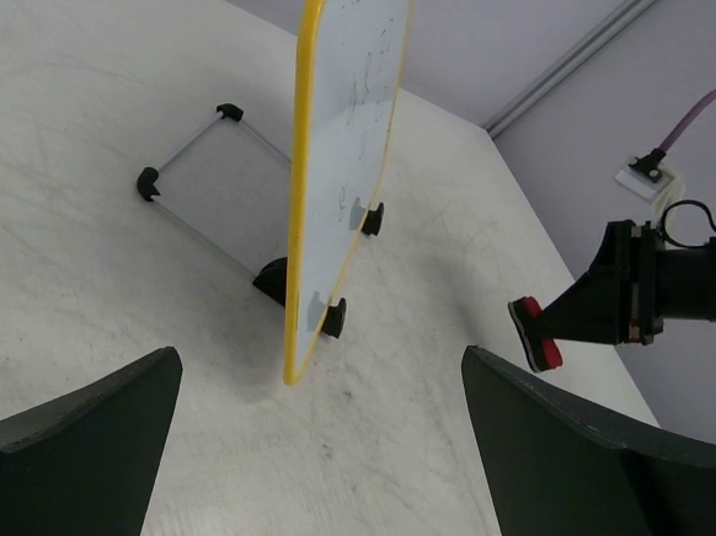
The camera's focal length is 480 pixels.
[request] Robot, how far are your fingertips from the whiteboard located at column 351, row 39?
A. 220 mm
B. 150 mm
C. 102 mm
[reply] B.
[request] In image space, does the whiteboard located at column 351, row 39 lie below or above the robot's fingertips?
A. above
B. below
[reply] A.
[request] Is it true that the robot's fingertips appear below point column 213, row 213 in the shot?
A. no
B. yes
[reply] B.
